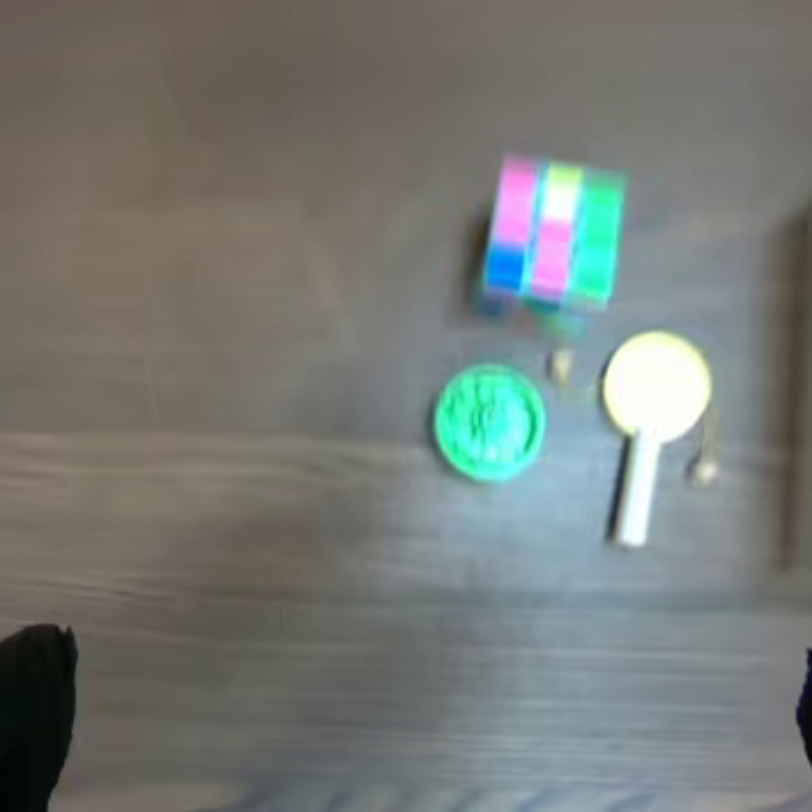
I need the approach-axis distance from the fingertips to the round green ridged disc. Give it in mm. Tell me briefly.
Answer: 247 millimeters or so.
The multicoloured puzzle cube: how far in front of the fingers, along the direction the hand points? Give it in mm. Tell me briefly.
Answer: Estimated 268 millimeters.
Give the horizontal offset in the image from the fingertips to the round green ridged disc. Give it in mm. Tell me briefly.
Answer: Looks like 21 millimeters to the right.
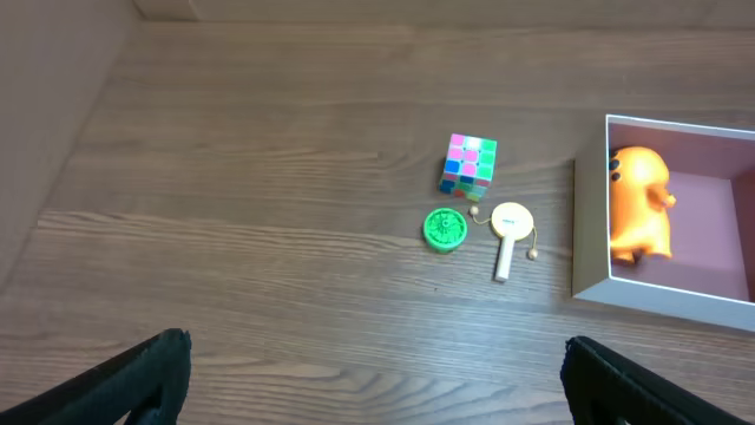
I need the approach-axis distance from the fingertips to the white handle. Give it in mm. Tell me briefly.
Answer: 327 millimeters or so.
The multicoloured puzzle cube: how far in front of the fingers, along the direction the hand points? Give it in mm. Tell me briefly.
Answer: Estimated 370 millimeters.
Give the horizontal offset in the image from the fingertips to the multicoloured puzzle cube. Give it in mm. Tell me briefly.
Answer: Looks like 107 millimeters to the right.
